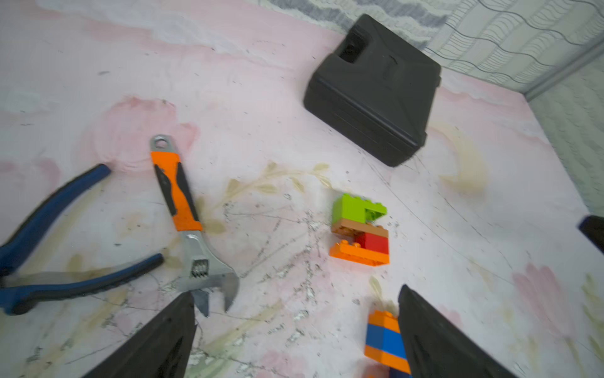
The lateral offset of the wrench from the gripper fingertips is 9.0 cm to the left.
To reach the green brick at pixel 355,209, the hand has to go right.
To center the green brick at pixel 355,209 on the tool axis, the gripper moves 7.2 cm to the right and 5.7 cm down.
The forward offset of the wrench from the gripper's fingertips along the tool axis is 8.8 cm.
